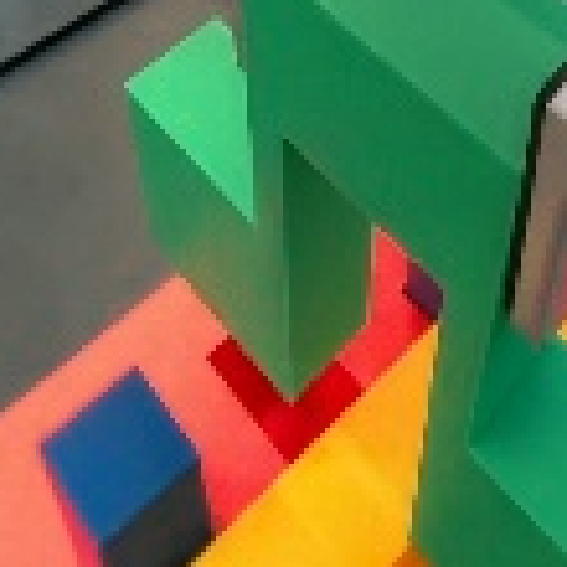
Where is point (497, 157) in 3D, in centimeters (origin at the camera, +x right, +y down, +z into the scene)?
(3.1, -1.4, 11.5)

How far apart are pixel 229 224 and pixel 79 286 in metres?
0.213

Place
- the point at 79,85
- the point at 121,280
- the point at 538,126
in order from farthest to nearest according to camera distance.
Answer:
the point at 79,85 > the point at 121,280 > the point at 538,126

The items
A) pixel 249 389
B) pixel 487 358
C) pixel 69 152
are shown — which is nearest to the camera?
pixel 487 358

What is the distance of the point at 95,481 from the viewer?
0.202 m

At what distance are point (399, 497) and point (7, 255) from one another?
25.1 centimetres

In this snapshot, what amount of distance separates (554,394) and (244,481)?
0.127m

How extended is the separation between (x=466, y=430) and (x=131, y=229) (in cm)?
28.0

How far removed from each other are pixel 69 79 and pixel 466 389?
37.7 cm

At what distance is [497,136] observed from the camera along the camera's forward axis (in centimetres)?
11.6

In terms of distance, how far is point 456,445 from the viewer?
15.8cm

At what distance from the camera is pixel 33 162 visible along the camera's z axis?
17.25 inches

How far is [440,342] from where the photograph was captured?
0.481ft

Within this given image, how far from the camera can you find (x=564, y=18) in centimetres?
12.9

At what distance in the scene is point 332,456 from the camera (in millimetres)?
232

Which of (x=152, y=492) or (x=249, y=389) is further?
(x=249, y=389)

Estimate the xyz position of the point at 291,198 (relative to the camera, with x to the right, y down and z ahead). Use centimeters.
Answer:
(0.2, -1.3, 17.2)

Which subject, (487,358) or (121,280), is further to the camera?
(121,280)

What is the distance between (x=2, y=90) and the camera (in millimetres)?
474

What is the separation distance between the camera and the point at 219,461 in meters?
0.268

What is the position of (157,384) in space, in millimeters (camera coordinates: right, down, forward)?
(-43, 27, 287)

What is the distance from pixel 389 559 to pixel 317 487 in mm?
26

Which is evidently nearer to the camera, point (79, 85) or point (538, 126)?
point (538, 126)
